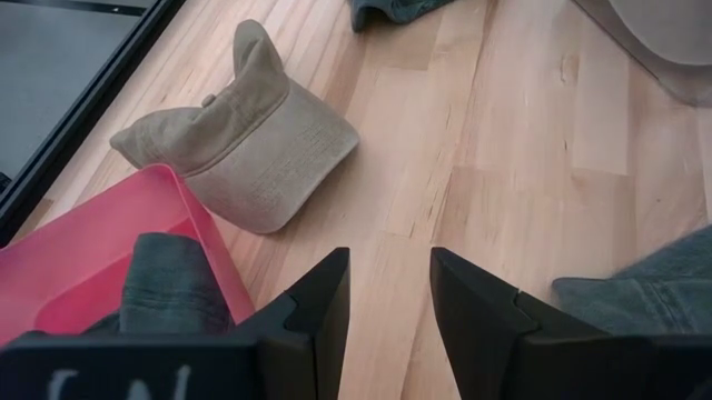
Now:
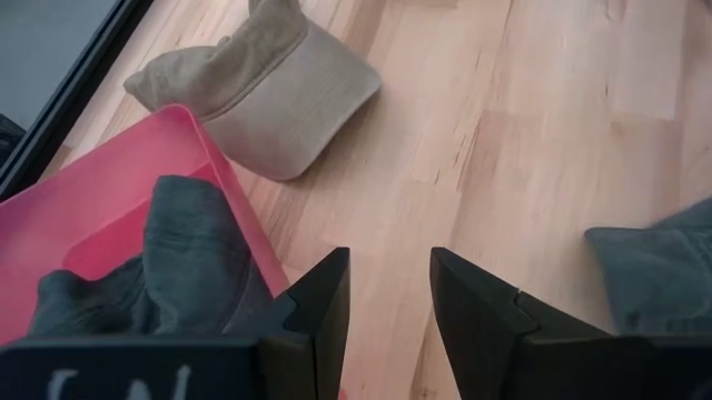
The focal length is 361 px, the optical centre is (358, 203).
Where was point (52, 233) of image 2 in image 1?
[26, 290]
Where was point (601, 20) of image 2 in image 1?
[557, 83]
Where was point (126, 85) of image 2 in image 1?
[112, 141]
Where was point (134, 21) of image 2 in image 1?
[123, 78]
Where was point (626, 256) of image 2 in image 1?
[590, 307]
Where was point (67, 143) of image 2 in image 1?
[48, 197]
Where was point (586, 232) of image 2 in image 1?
[553, 283]
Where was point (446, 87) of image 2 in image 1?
[419, 143]
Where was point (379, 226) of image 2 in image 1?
[357, 278]
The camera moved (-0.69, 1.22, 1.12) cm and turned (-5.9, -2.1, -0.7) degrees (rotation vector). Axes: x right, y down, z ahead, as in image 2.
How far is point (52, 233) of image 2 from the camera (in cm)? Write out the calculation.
Same point in image 1: (26, 290)
Lens distortion: small
Without the rotation = (26, 290) rotated by (5.9, 2.1, 0.7) degrees = (55, 246)
Disparity in y = 246 - 233 = 13 px
Pixels from centre = 246 - 203 = 43 px
Depth = (focal length × move down - pixels from centre × move ahead) / disparity = (361 × 1.22 - 43 × 1.12) / 13 = (440.42 - 48.16) / 13 = 392.26 / 13 = 30.2 cm
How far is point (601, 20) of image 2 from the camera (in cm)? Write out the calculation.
Same point in image 1: (557, 83)
Lens distortion: small
Without the rotation = (557, 83) rotated by (5.9, 2.1, 0.7) degrees = (585, 40)
Disparity in y = 40 - 20 = 20 px
Pixels from centre = 40 - 203 = -163 px
Depth = (focal length × move down - pixels from centre × move ahead) / disparity = (361 × 1.22 - (-163) × 1.12) / 20 = (440.42 - (-182.56)) / 20 = 622.98 / 20 = 31.1 cm
